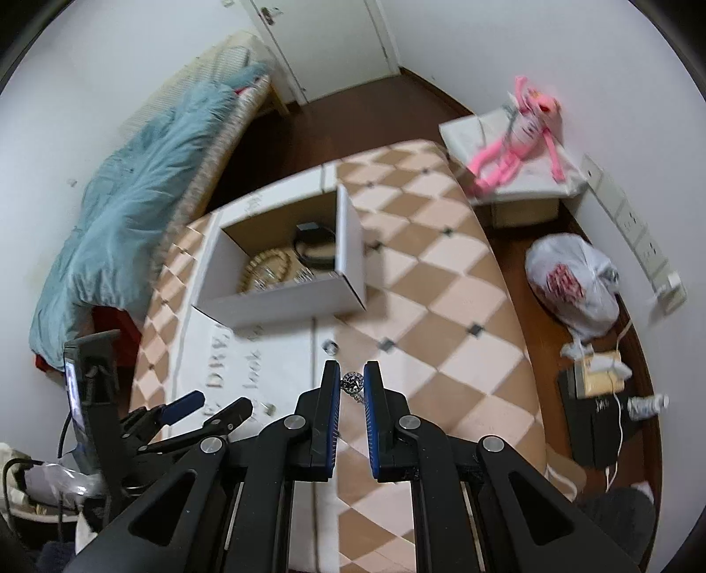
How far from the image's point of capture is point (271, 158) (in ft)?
4.911

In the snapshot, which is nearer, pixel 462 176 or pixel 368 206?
pixel 368 206

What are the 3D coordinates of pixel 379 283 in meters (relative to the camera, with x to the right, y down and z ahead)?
(0.030, -0.017, 0.283)

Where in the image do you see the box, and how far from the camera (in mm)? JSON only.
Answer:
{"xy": [282, 303], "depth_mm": 258}

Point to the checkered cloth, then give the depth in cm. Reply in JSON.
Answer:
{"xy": [441, 308], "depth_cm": 24.7}

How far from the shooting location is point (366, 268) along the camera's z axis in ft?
0.980

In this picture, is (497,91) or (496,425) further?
(497,91)

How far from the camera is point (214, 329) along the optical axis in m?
0.333

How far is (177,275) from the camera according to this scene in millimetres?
433

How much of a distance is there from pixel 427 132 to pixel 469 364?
52.03 inches

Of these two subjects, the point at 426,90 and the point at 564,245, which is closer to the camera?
the point at 564,245

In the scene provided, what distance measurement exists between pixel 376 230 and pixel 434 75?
5.255 feet

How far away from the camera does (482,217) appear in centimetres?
68.4

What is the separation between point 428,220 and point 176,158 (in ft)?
2.500

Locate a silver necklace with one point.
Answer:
(353, 382)

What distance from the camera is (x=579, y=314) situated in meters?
0.460

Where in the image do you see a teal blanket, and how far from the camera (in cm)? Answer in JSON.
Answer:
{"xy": [132, 198], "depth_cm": 47.2}

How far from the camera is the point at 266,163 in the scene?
1480mm

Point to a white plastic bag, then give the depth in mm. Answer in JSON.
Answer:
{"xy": [573, 282], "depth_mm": 430}

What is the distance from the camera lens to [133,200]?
47.0 cm

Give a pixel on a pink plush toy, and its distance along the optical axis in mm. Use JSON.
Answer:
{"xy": [524, 136], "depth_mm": 543}

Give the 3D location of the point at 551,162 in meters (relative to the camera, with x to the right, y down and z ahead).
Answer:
(0.576, -0.394, 0.548)

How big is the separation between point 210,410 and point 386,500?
0.222m
